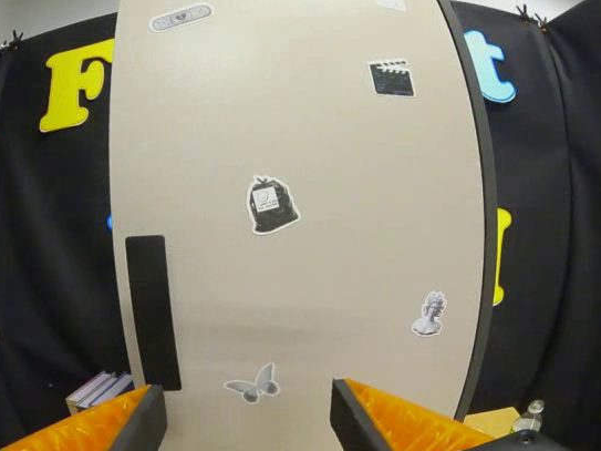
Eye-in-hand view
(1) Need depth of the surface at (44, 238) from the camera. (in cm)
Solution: 84.9
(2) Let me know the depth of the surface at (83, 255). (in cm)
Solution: 87.6
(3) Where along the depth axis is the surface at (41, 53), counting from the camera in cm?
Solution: 88.9
